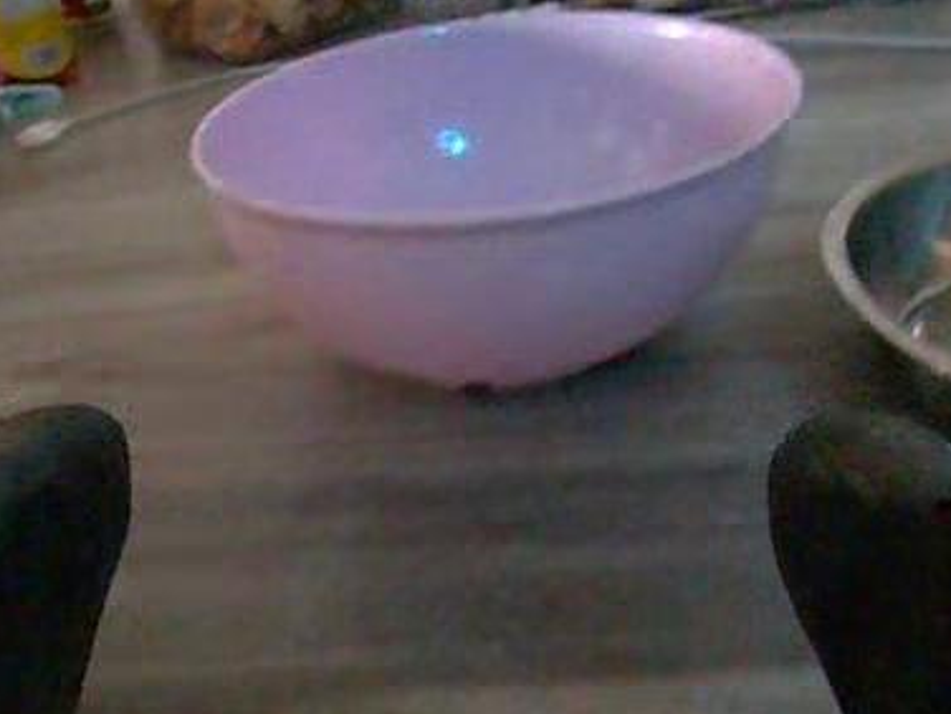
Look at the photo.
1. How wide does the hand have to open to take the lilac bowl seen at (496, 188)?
0.116 m, roughly.
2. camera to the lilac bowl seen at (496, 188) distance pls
Maybe 0.301 m.
